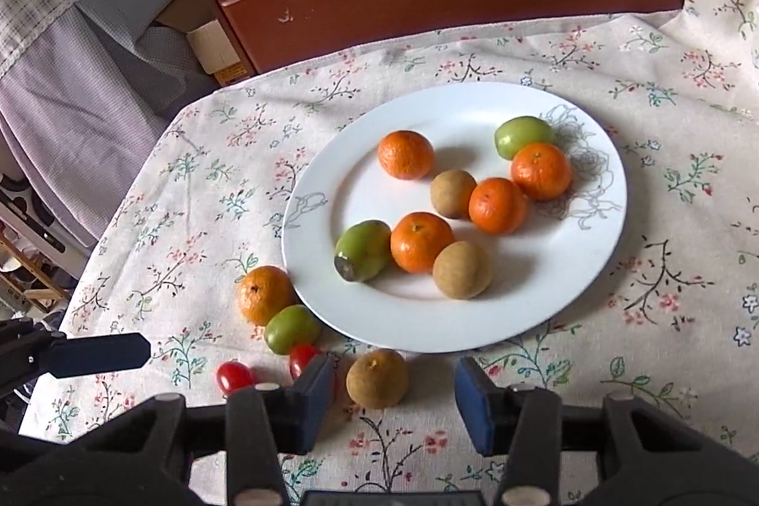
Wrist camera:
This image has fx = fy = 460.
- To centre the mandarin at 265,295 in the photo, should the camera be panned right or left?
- Left.
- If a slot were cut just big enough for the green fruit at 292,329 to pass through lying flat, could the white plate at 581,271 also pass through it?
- No.
